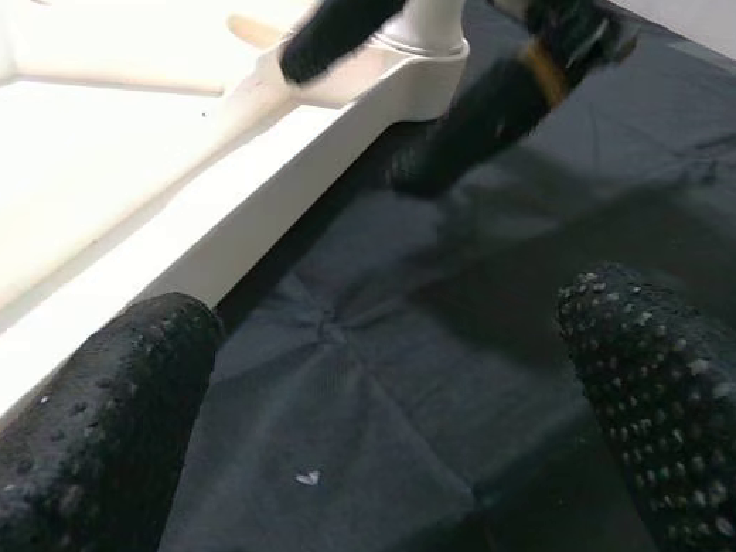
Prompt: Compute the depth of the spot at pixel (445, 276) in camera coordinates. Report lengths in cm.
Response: 22.3 cm

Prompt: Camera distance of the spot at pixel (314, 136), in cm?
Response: 20.4 cm

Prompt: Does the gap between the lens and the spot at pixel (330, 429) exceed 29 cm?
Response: No

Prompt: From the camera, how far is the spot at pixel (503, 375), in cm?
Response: 19.2 cm

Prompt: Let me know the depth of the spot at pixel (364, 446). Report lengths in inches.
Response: 6.5 in

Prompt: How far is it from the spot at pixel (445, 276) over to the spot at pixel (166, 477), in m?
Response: 0.161 m

